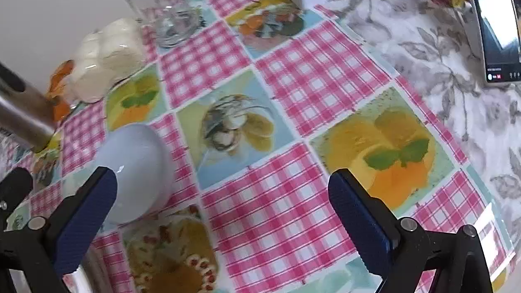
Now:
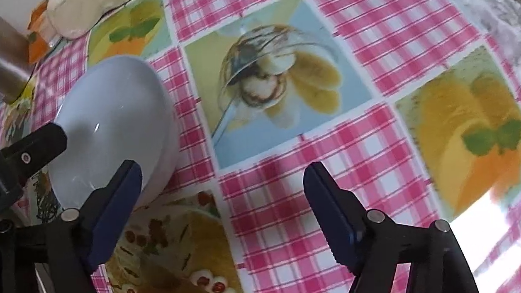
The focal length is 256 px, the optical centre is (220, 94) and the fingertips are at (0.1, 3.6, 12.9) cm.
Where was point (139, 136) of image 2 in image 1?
[148, 174]
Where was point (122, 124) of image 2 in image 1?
[137, 166]
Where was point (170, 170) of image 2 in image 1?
[169, 194]
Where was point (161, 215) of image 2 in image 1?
[166, 223]
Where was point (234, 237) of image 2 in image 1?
[212, 231]
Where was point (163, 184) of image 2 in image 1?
[164, 202]
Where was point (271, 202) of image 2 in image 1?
[232, 208]
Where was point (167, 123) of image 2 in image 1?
[165, 164]
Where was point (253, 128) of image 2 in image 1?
[220, 163]
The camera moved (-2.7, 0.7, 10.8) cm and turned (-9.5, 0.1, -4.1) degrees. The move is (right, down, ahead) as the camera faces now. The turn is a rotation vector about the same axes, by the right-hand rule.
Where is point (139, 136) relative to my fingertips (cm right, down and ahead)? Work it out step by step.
Match in image 1: (148, 174)
Lens distortion: too large to triangulate
Estimated depth: about 18.0 cm
Right of the camera: about -6.0 cm
Down from the camera: about 3.1 cm
Offset = (right, down, depth) - fingertips = (-6.0, 3.1, 18.0) - (0.1, 3.6, 12.9) = (-6.1, -0.5, 5.1) cm
Between the fingers? no
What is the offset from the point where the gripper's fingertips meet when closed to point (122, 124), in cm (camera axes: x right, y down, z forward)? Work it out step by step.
Match in image 1: (137, 166)
Lens distortion: too large to triangulate
Estimated depth: about 18.5 cm
Right of the camera: about -7.5 cm
Down from the camera: about 2.3 cm
Offset = (right, down, depth) - fingertips = (-7.5, 2.3, 18.5) - (0.1, 3.6, 12.9) = (-7.6, -1.3, 5.6) cm
Between the fingers? no
